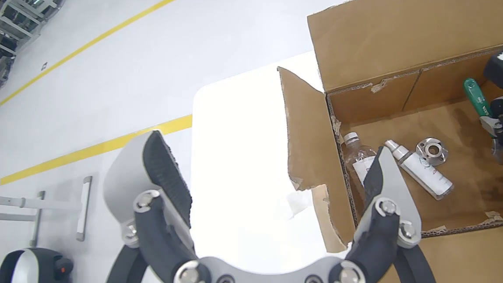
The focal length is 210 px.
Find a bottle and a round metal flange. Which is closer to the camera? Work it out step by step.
Bottle: at (436, 184), depth ≈ 36.6 cm
Round metal flange: at (430, 149), depth ≈ 41.1 cm
Depths: 36.6 < 41.1
Answer: bottle
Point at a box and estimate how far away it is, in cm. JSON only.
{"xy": [395, 54], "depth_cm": 31.5}
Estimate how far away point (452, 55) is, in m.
0.30
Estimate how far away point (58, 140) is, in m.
1.93
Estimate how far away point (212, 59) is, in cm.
158.0
